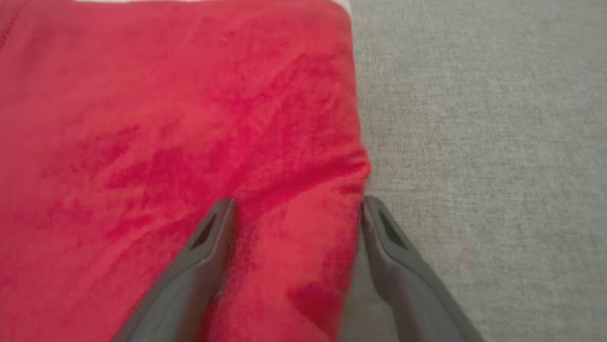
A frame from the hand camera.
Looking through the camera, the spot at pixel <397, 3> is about 18.9 cm away.
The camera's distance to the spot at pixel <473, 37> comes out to 15.8 cm.
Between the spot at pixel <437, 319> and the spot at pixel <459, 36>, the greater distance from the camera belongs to the spot at pixel <459, 36>.
